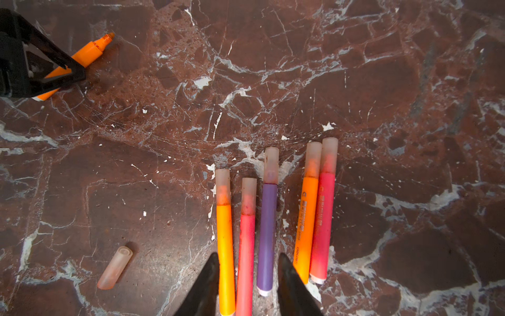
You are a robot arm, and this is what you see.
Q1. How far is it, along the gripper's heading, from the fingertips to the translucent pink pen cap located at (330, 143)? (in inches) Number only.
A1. 4.3

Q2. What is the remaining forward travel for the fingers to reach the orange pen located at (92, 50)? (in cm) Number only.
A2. 19.8

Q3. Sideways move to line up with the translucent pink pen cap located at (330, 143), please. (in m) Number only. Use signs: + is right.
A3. +0.090

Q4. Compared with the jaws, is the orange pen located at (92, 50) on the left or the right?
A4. left

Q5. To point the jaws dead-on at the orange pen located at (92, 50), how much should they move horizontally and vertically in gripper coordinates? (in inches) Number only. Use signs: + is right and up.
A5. (-7.5, +4.0)

